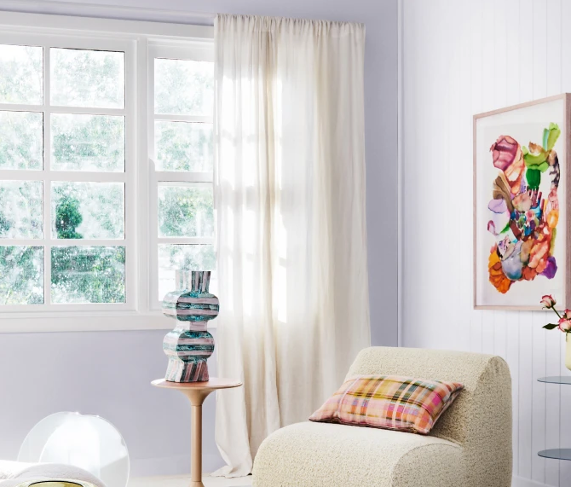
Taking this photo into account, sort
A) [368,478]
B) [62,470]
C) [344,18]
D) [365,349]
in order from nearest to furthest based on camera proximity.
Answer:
[62,470] → [368,478] → [365,349] → [344,18]

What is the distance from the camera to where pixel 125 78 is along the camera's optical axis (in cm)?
499

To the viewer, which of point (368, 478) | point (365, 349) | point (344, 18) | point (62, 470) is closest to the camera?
point (62, 470)

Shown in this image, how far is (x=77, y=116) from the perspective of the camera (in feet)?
16.0

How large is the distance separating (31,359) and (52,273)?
0.46m

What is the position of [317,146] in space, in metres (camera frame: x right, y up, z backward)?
(0.17, 0.52, -5.17)

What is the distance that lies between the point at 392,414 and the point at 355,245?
1.56 meters

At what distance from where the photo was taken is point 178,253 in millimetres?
5058

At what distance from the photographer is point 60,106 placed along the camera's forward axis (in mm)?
4850

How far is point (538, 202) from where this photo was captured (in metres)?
4.29

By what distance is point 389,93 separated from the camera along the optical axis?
17.9ft

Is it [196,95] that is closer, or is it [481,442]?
[481,442]

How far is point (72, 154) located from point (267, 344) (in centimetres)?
141

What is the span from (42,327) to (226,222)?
109 centimetres

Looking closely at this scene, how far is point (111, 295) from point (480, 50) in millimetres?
2213

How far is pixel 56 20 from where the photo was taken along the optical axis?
477 centimetres

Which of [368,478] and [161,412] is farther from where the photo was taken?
[161,412]

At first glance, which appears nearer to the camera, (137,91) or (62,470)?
(62,470)

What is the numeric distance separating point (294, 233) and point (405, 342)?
36.5 inches

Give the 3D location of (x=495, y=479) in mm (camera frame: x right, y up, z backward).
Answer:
(859, -969, -3950)

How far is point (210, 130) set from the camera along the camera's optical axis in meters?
5.16

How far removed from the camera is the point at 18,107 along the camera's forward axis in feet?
15.6

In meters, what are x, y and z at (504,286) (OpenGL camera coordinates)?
(1.02, -0.20, -4.51)
